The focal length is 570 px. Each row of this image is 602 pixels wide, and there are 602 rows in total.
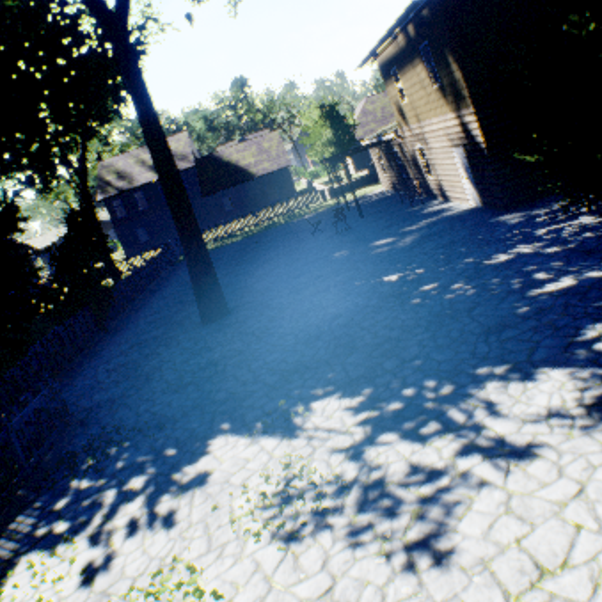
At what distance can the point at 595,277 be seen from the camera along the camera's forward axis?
397 inches

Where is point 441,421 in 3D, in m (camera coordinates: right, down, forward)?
(1.83, 1.51, 7.60)

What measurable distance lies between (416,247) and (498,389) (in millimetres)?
9999

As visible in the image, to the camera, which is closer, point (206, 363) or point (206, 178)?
point (206, 363)

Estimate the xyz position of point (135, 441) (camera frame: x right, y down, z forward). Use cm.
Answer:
(-299, 246, 1088)

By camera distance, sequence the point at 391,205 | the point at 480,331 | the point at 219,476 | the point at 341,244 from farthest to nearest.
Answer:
1. the point at 391,205
2. the point at 341,244
3. the point at 480,331
4. the point at 219,476

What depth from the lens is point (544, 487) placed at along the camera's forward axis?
580cm

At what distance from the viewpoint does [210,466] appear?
8860mm

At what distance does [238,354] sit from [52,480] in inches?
181

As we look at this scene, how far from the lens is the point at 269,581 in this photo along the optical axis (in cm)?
608

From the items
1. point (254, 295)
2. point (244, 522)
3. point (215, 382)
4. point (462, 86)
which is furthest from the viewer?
point (254, 295)

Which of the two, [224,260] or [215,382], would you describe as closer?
[215,382]

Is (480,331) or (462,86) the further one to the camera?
(462,86)

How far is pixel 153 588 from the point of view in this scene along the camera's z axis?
21.9ft

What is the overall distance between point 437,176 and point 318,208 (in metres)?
16.9

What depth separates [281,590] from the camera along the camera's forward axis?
5.90 meters

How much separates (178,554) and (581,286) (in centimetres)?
765

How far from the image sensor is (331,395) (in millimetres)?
9614

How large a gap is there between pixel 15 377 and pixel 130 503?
8.99 m

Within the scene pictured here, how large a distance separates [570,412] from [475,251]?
838 centimetres

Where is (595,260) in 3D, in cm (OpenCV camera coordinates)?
(573, -84, 1089)

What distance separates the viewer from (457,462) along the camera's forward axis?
6.68 meters

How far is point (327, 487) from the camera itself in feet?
23.6
